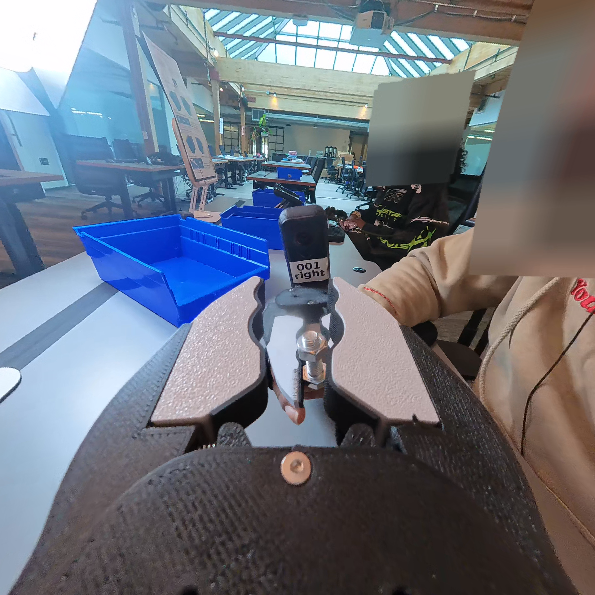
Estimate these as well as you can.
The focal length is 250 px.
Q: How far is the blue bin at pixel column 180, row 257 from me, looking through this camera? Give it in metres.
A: That's 0.632 metres.
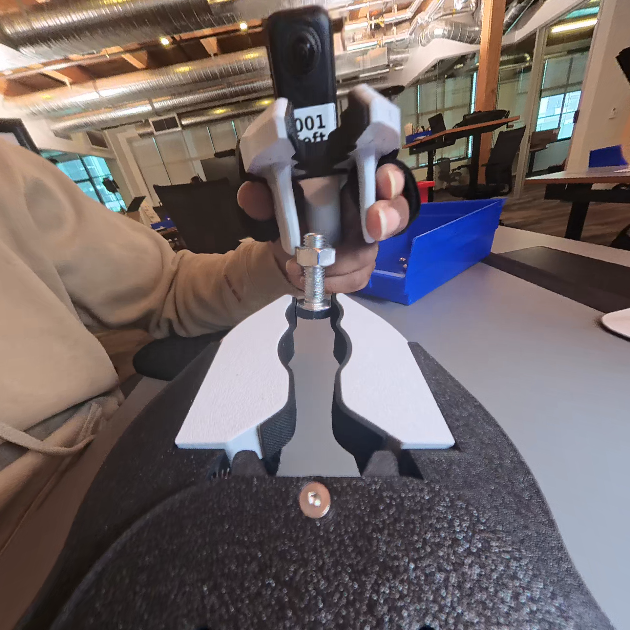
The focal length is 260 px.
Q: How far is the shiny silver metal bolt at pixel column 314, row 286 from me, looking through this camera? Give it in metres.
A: That's 0.119 metres.
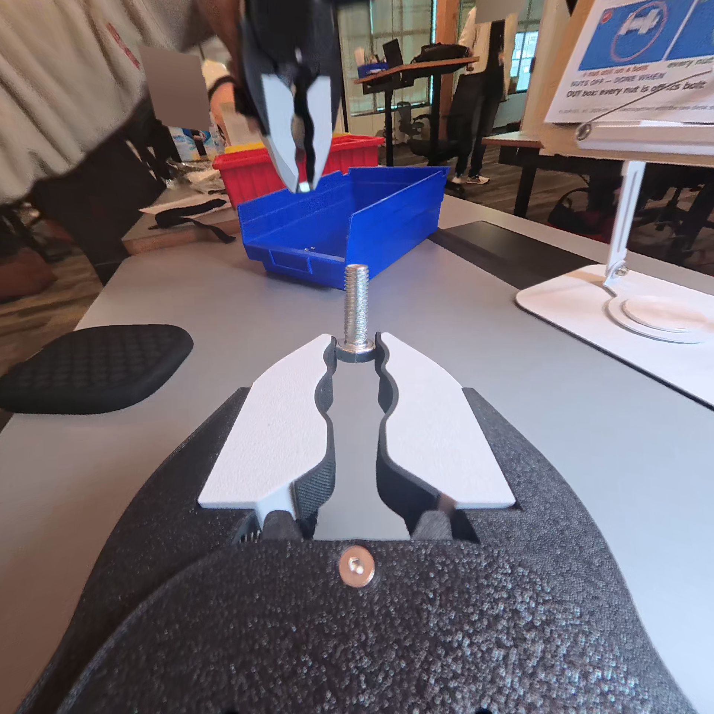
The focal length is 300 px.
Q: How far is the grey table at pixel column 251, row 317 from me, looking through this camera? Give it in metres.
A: That's 0.390 metres.
